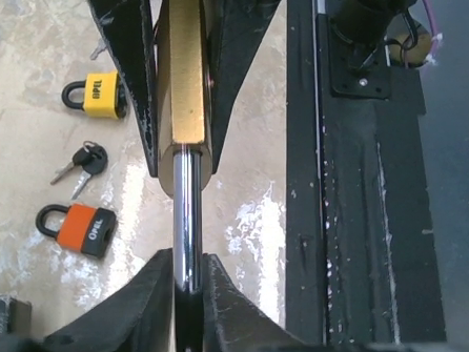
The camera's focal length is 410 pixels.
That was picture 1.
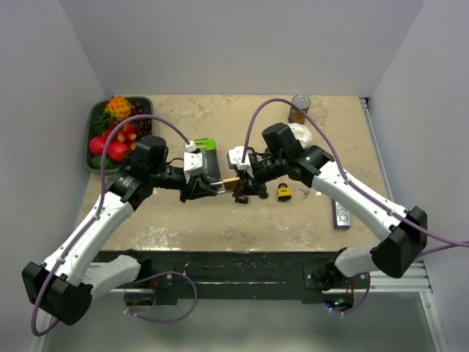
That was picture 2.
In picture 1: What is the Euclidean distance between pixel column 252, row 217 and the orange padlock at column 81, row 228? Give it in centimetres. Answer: 16.7
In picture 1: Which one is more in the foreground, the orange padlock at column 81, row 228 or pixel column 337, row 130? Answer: orange padlock at column 81, row 228
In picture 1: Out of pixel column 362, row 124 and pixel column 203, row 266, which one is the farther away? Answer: pixel column 362, row 124
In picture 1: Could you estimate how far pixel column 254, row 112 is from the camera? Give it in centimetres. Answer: 47.1
